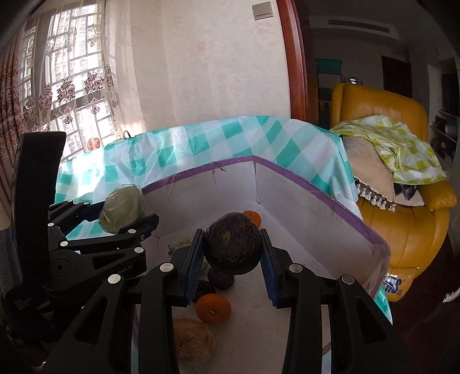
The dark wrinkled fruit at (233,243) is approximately 0.036 metres in width.
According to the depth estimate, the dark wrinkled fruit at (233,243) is 0.106 metres from the camera.
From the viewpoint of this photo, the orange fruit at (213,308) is 0.180 metres away.
